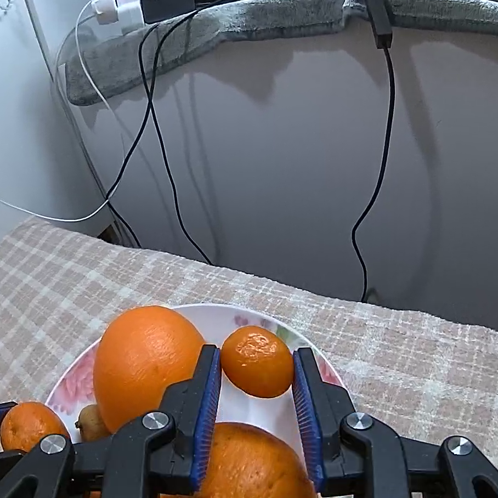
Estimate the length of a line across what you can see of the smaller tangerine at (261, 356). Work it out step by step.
Physical size ≈ 2.3 cm
Endpoints: (240, 389), (276, 335)
Size in the image = √((276 - 240)² + (389 - 335)²) = 65 px
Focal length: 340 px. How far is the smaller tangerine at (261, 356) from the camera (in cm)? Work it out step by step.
Distance = focal length × physical size / size in the image = 340 × 2.3 / 65 = 12.0 cm
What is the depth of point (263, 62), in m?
0.28
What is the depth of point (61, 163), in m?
0.49
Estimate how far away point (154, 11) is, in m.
0.30
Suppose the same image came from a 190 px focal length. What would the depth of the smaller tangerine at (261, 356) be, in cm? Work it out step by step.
Distance = focal length × physical size / size in the image = 190 × 2.3 / 65 = 6.7 cm
